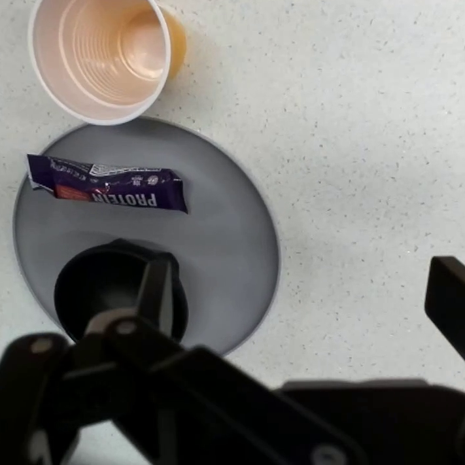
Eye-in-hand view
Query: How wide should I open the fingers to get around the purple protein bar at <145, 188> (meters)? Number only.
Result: 0.036
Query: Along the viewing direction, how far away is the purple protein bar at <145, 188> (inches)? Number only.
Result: 16.4
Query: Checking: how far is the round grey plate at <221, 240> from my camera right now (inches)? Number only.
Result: 17.8
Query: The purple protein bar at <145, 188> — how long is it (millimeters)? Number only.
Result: 145
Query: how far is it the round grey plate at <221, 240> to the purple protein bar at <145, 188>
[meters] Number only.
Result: 0.089
